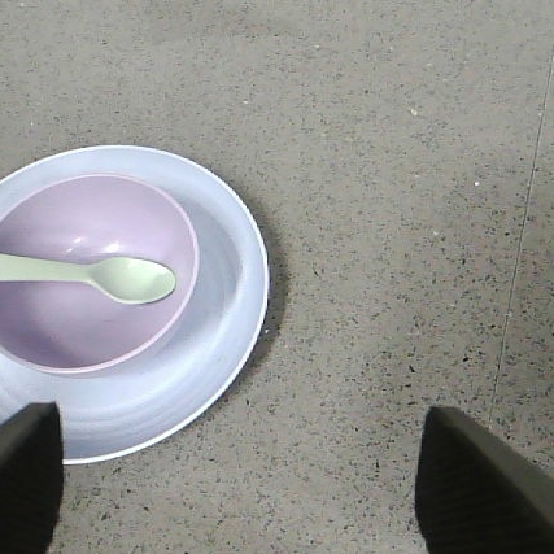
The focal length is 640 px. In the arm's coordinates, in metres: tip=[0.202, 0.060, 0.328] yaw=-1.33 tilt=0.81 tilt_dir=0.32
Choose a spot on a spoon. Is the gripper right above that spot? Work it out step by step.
Spoon: pixel (130, 279)
Spot straight below the gripper: (271, 543)
Offset right in the image ≈ -0.089 m
Offset up in the image ≈ 0.155 m
Image right, in the arm's axes = (cos(yaw), sin(yaw)) = (cos(-1.33), sin(-1.33)) = (0.238, -0.971)
Image up, in the arm's axes = (-sin(yaw), cos(yaw)) = (0.971, 0.238)
Move = offset right × image right + offset up × image up = -0.089 × (0.238, -0.971) + 0.155 × (0.971, 0.238) = (0.129, 0.123) m
New position = tip + move = (0.202, 0.060) + (0.129, 0.123) = (0.331, 0.183) m
Distance to move = √(0.129² + 0.123²) = 0.178 m
Lined up (within 0.02 m)? 0.178 ≥ 0.02, so no
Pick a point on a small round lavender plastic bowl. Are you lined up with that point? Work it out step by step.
Small round lavender plastic bowl: pixel (57, 327)
Spot straight below the gripper: (271, 543)
Offset right in the image ≈ -0.133 m
Offset up in the image ≈ 0.125 m
Image right, in the arm's axes = (cos(yaw), sin(yaw)) = (cos(-1.33), sin(-1.33)) = (0.238, -0.971)
Image up, in the arm's axes = (-sin(yaw), cos(yaw)) = (0.971, 0.238)
Move = offset right × image right + offset up × image up = -0.133 × (0.238, -0.971) + 0.125 × (0.971, 0.238) = (0.090, 0.159) m
New position = tip + move = (0.202, 0.060) + (0.090, 0.159) = (0.292, 0.219) m
Distance to move = √(0.090² + 0.159²) = 0.183 m
Lined up (within 0.02 m)? 0.183 ≥ 0.02, so no
